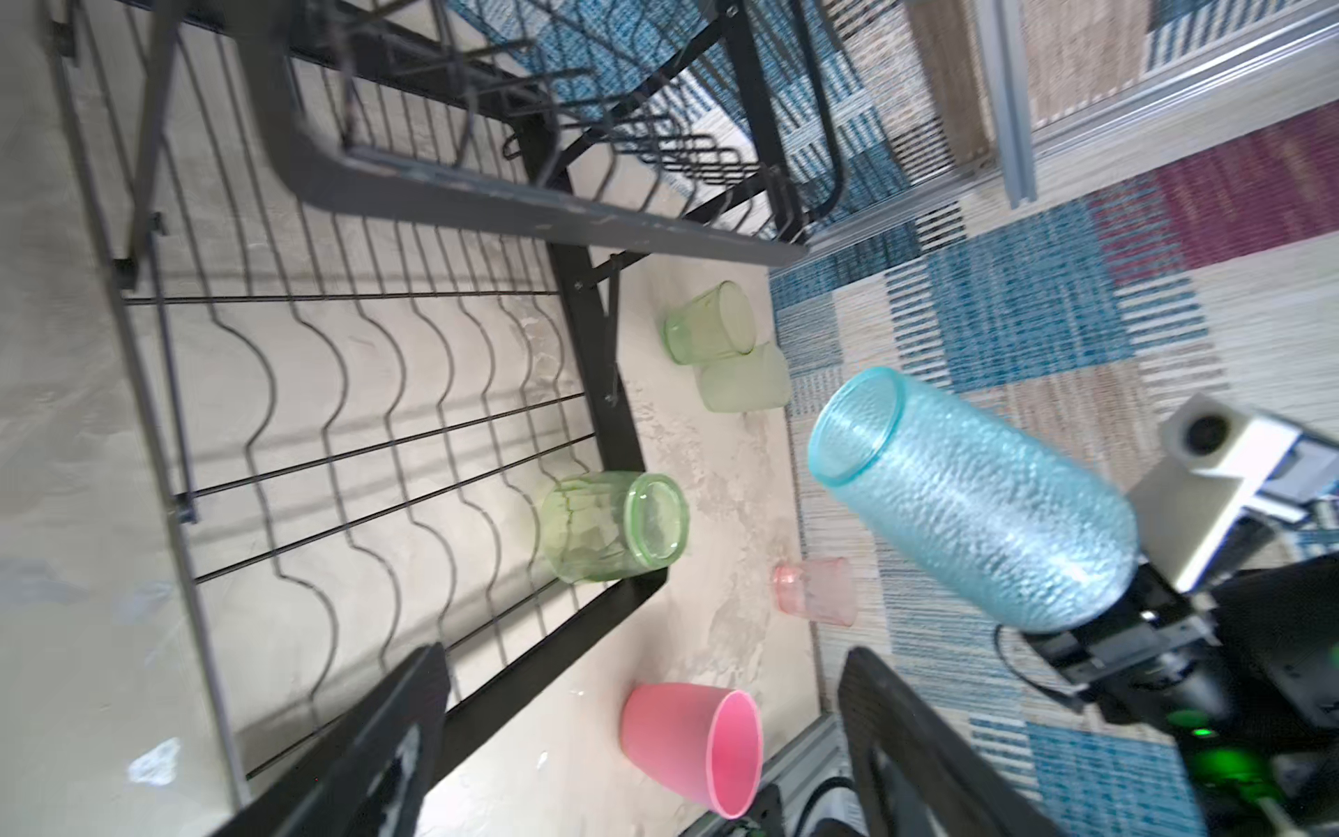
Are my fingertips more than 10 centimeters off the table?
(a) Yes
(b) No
a
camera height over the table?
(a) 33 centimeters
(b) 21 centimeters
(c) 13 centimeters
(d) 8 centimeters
a
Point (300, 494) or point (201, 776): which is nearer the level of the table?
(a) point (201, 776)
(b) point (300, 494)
a
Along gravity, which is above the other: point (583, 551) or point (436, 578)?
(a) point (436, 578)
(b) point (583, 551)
b
